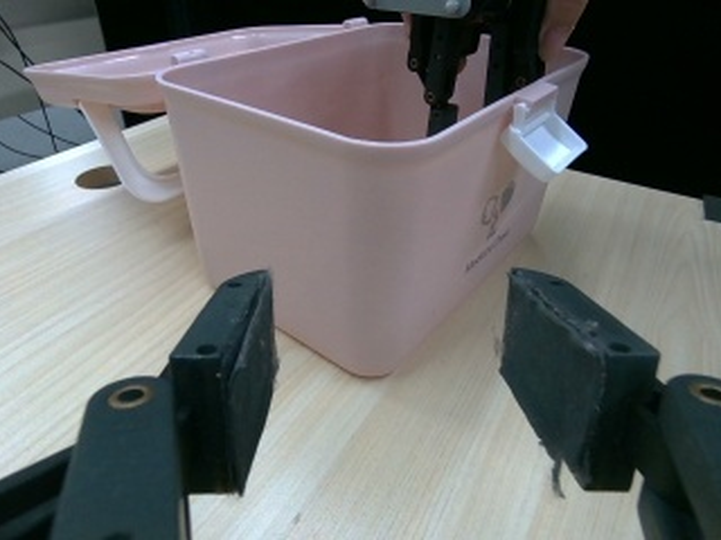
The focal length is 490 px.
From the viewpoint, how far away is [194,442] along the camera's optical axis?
0.07 m

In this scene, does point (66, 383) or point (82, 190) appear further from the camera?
point (82, 190)

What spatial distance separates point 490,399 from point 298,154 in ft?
0.49

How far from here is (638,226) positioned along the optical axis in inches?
15.25

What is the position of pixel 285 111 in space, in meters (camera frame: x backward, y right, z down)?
(-0.321, -0.050, -0.105)

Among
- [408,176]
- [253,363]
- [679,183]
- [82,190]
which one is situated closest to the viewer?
[253,363]

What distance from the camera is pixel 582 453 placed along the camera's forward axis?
0.07 m

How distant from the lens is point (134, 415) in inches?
2.48

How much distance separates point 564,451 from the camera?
8.0 cm

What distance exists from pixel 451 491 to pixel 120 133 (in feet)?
0.94

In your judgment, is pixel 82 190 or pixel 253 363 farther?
pixel 82 190

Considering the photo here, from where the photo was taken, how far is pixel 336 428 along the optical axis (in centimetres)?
22.6

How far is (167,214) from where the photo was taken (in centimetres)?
38.0

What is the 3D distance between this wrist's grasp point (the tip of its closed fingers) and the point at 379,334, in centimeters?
11.6

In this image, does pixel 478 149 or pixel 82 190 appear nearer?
pixel 478 149

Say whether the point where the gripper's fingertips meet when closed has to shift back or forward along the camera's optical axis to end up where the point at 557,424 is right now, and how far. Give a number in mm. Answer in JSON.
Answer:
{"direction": "back", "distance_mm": 31}

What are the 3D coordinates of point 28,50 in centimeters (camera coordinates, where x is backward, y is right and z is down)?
(-132.1, -91.7, -60.6)

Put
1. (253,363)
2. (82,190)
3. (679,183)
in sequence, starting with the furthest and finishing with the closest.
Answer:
1. (679,183)
2. (82,190)
3. (253,363)

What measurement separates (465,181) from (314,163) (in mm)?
70

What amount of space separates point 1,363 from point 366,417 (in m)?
0.19

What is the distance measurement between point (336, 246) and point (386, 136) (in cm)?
24.1

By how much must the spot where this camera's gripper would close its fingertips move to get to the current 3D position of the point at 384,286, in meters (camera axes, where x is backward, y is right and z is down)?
(-0.096, 0.003, 0.000)

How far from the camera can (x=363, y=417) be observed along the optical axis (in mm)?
231

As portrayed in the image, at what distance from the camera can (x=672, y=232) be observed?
0.38 metres

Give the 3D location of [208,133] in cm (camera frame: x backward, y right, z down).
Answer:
(-22.3, -7.0, -6.3)

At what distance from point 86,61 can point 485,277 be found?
326 millimetres

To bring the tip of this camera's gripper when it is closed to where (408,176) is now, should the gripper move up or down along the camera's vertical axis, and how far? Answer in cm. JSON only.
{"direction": "up", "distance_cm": 4.2}
